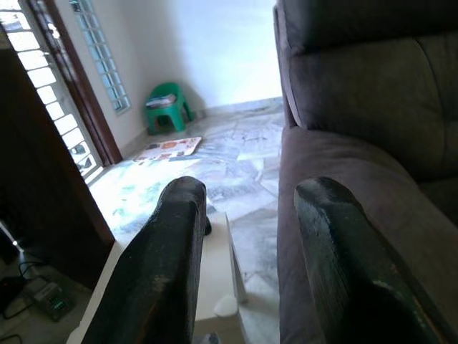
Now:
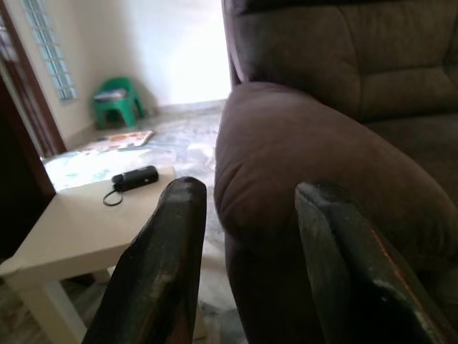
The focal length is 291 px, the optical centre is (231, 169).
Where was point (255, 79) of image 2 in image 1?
[315, 129]
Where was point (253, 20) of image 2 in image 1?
[313, 62]
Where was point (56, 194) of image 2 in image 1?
[115, 242]
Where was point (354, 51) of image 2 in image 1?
[437, 95]
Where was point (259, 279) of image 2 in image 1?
out of view
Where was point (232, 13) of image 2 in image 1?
[287, 54]
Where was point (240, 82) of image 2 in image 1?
[296, 125]
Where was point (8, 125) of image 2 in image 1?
[70, 185]
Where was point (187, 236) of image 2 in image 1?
on the gripper
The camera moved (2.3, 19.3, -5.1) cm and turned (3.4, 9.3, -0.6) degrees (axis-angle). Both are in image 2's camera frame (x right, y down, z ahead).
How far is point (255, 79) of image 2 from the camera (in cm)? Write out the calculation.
Same point in image 1: (315, 129)
Lens distortion: small
Corrected for the turn = (315, 129) rotated by (-3.4, -9.3, 0.6) degrees = (266, 148)
Parallax in y = 148 - 79 = 69 px
Pixels from centre = 148 - 169 = -21 px
Depth = (focal length * move down - pixels from centre * move ahead) / parallax = (291 * 19.3 - (-21) * (-5.1)) / 69 = (5616.3 - 107.1) / 69 = 5509.2 / 69 = 79.8 cm
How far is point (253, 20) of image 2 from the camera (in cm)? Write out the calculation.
Same point in image 1: (313, 62)
Lens distortion: small
Corrected for the turn = (313, 62) rotated by (-3.4, -9.3, 0.6) degrees = (264, 85)
Parallax in y = 85 - 20 = 65 px
Pixels from centre = 85 - 169 = -84 px
Depth = (focal length * move down - pixels from centre * move ahead) / parallax = (291 * 19.3 - (-84) * (-5.1)) / 65 = (5616.3 - 428.4) / 65 = 5187.9 / 65 = 79.8 cm
